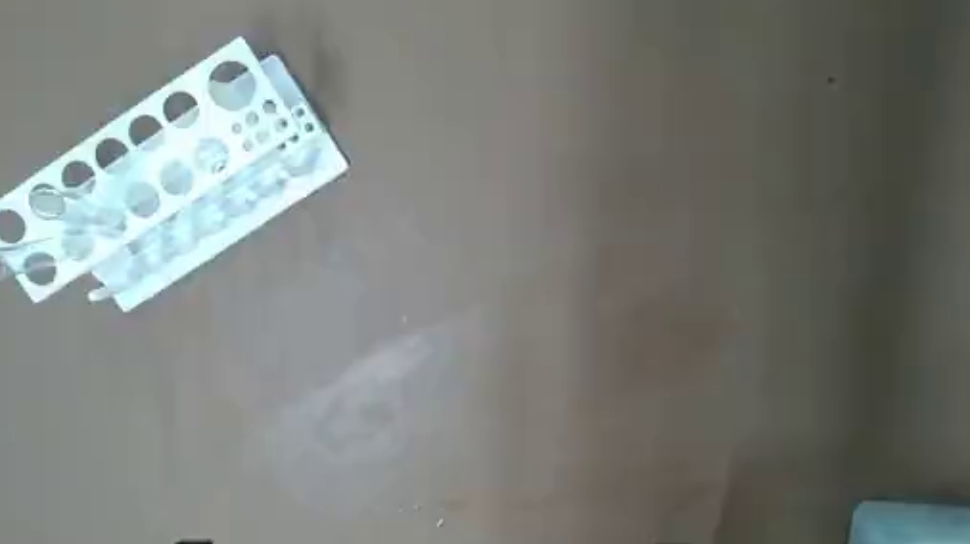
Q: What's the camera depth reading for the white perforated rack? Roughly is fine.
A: Roughly 48 cm
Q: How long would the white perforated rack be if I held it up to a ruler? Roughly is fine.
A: Roughly 24 cm
